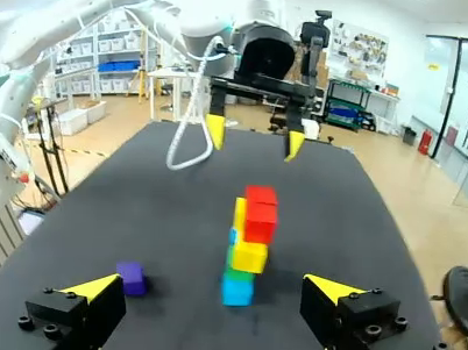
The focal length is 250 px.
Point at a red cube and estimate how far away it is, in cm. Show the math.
Location: (262, 218)
Edge pixels: (258, 242), (263, 204)
Size in pixels = √((263 - 258)² + (242 - 204)²) = 38 px
Actual size ≈ 3.9 cm
Distance = focal length · actual size / size in pixels = 250 · 3.9 / 38 = 25.7 cm
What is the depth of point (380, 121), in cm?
377.3
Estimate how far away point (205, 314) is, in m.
0.264
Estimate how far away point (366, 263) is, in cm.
33.8
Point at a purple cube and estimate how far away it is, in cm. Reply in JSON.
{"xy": [129, 270], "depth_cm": 27.1}
